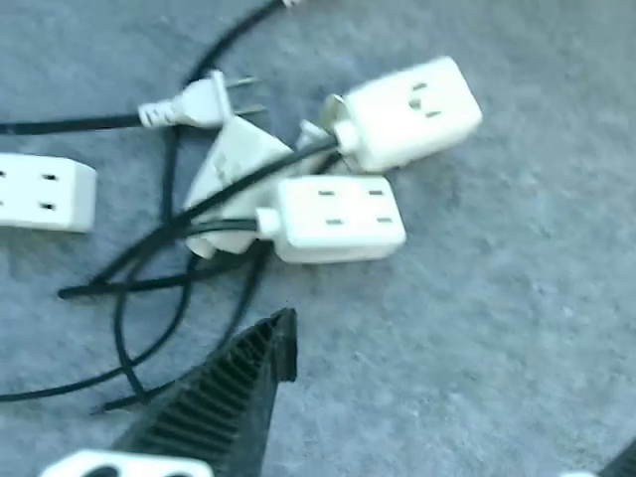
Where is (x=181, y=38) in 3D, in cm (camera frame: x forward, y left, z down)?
(20.5, 6.8, -9.1)

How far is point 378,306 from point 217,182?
86 millimetres

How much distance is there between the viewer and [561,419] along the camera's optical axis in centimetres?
19.5

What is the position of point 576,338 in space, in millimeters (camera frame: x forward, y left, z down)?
(196, -107, 43)

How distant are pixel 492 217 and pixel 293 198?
9.2 centimetres

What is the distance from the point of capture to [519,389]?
19.5 cm

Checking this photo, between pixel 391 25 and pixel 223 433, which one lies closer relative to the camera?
pixel 223 433

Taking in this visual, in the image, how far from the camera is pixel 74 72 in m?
0.204

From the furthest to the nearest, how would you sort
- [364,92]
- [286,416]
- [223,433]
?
1. [286,416]
2. [364,92]
3. [223,433]

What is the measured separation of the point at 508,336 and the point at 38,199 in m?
0.204

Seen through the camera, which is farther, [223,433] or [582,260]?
[582,260]

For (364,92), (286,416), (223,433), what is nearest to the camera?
(223,433)

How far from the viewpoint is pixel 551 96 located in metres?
0.202

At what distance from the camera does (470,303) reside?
0.647ft

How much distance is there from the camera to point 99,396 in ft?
0.639

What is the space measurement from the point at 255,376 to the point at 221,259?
100 millimetres

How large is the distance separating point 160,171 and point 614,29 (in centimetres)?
21.5

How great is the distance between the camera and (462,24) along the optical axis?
204 millimetres

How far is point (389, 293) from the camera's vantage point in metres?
0.198

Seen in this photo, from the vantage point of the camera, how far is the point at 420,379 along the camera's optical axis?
196 mm

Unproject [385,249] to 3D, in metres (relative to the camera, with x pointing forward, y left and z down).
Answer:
(0.178, -0.022, 0.004)

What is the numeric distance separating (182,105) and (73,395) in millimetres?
133
